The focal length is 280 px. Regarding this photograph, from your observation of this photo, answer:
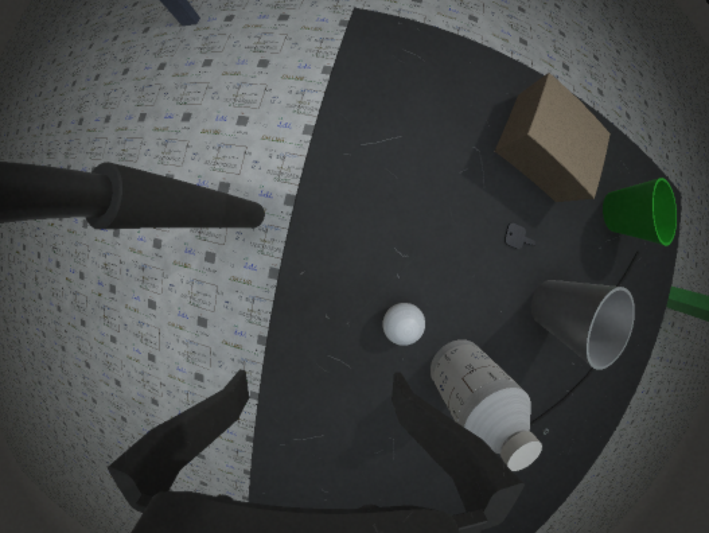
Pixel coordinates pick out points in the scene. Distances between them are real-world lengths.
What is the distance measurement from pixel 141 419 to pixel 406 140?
161.0 centimetres

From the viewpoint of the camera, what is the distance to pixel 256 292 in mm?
926

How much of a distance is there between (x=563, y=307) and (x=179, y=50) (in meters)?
1.468

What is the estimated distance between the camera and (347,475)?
32.6cm

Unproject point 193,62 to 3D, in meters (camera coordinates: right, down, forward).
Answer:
(-0.643, -0.838, 0.806)

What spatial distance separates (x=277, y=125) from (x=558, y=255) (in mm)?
895

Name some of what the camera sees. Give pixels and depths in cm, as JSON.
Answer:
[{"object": "bottle", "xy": [486, 401], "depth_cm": 18.9}, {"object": "ball", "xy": [404, 323], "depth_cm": 25.6}, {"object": "cup", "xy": [577, 315], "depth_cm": 20.7}, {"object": "box", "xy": [554, 141], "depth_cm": 20.9}, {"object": "key", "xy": [517, 236], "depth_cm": 28.6}]

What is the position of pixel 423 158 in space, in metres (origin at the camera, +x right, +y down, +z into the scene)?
(0.073, -0.114, 0.277)

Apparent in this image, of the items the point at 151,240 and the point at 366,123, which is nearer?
the point at 366,123

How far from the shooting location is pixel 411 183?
281mm

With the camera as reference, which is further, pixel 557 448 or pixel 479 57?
pixel 557 448

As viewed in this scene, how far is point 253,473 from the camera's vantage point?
324 millimetres

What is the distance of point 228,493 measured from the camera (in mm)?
1055

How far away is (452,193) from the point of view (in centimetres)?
28.3

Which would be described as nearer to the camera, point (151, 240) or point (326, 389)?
point (326, 389)

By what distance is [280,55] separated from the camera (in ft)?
2.695

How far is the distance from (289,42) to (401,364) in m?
1.123

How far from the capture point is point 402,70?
0.264m
